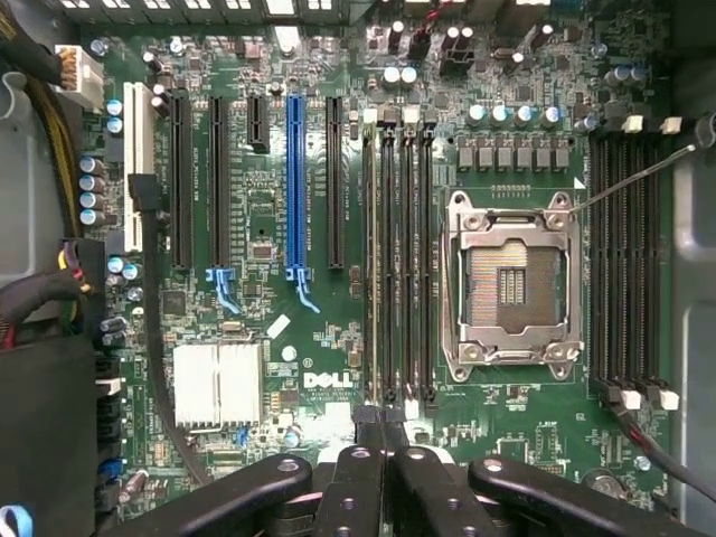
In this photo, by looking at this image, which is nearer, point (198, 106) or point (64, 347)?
point (64, 347)

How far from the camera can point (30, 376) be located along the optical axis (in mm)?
171

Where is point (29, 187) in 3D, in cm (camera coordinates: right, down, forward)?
(-15.5, -4.1, 20.6)

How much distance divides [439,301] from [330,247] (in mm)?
65

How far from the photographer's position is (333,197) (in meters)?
0.234

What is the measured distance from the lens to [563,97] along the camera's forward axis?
0.787 ft

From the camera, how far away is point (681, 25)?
0.770 feet

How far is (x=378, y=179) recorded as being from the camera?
23.6 centimetres

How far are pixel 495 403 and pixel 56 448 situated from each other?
0.691 feet

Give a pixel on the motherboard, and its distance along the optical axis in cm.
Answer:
[281, 337], 23.8 cm

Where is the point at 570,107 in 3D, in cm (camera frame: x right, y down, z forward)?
(11.7, -9.1, 24.0)

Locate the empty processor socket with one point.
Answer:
[514,285]

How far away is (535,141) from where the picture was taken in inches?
9.40

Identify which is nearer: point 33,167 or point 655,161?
point 33,167

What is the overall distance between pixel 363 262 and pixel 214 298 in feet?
0.270

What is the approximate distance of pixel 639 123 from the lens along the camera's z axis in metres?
0.222

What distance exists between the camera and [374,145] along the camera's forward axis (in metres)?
0.231

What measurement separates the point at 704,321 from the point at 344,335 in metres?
0.187
